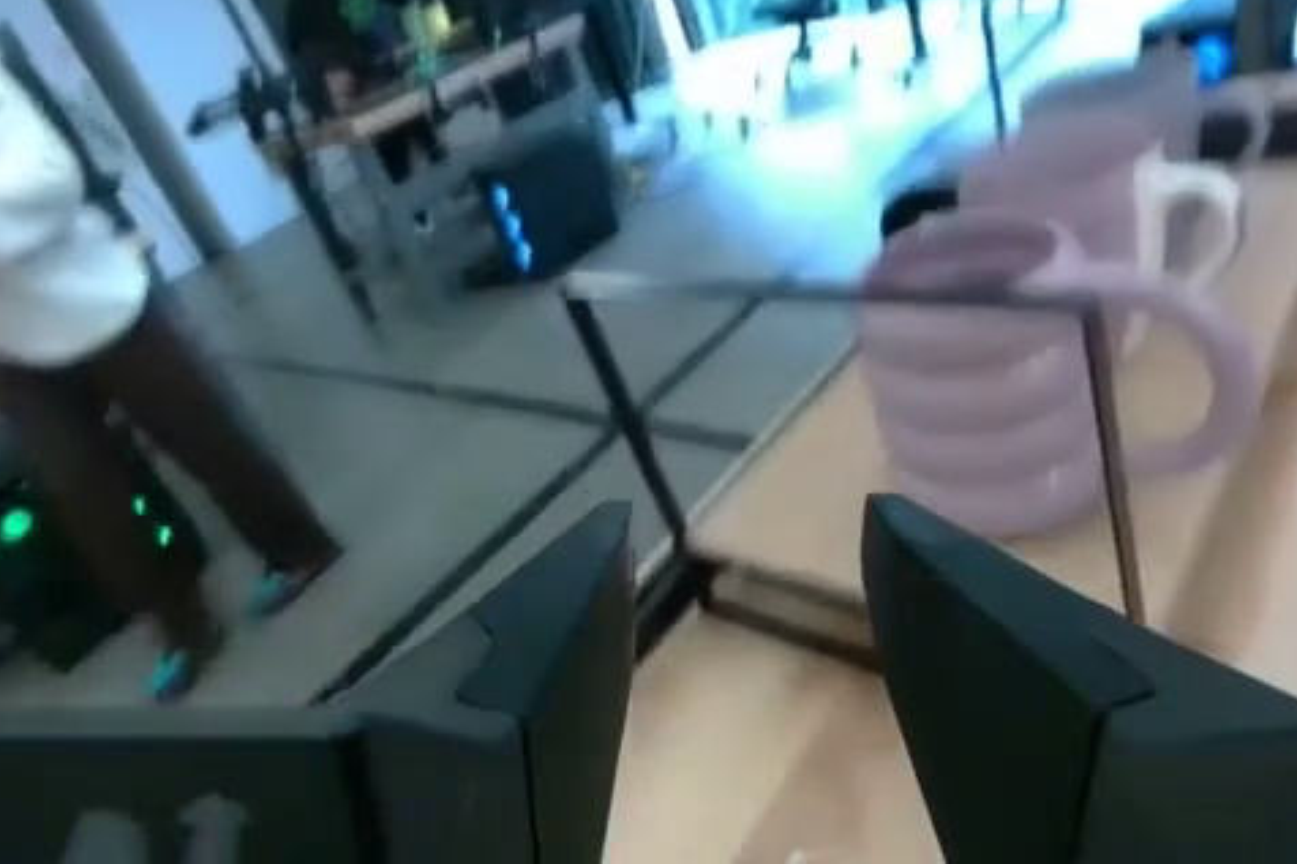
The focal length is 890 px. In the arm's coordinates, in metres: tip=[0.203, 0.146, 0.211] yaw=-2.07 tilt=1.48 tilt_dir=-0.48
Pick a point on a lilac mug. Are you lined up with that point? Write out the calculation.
Lilac mug: pixel (976, 377)
Going straight down, the gripper lands: below the image
Gap right in the image ≈ 0.075 m
Gap up in the image ≈ 0.187 m
Image right, in the arm's axes = (cos(yaw), sin(yaw)) = (cos(-2.07), sin(-2.07)) = (-0.479, -0.878)
Image up, in the arm's axes = (-sin(yaw), cos(yaw)) = (0.878, -0.479)
Move = gap right * image right + gap up * image up = 0.075 * (-0.479, -0.878) + 0.187 * (0.878, -0.479) = (0.128, -0.155) m
Goal = tip + move = (0.203, 0.146) + (0.128, -0.155) = (0.331, -0.009) m
Length of the move = sqrt(0.128^2 + (-0.155)^2) = 0.201 m
Lined up (within 0.02 m)? 0.201 >= 0.02, so no
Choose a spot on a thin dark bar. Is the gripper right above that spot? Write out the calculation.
Thin dark bar: pixel (1094, 322)
Going straight down, the gripper lands: below the image
Gap right in the image ≈ 0.088 m
Gap up in the image ≈ 0.113 m
Image right, in the arm's axes = (cos(yaw), sin(yaw)) = (cos(-2.07), sin(-2.07)) = (-0.479, -0.878)
Image up, in the arm's axes = (-sin(yaw), cos(yaw)) = (0.878, -0.479)
Move = gap right * image right + gap up * image up = 0.088 * (-0.479, -0.878) + 0.113 * (0.878, -0.479) = (0.057, -0.131) m
Goal = tip + move = (0.203, 0.146) + (0.057, -0.131) = (0.260, 0.015) m
Length of the move = sqrt(0.057^2 + (-0.131)^2) = 0.143 m
Lined up (within 0.02 m)? 0.143 >= 0.02, so no
